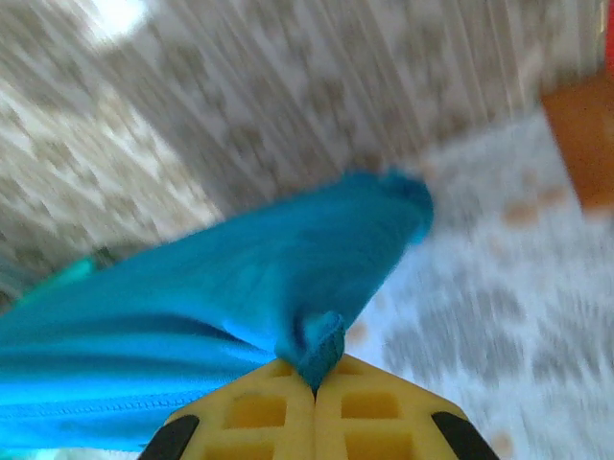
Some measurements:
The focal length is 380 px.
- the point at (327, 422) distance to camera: 62 mm.
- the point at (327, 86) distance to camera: 517 mm.
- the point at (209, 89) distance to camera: 521 mm.
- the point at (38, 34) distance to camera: 466 mm.
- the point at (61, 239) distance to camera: 747 mm.
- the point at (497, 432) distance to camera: 324 mm.
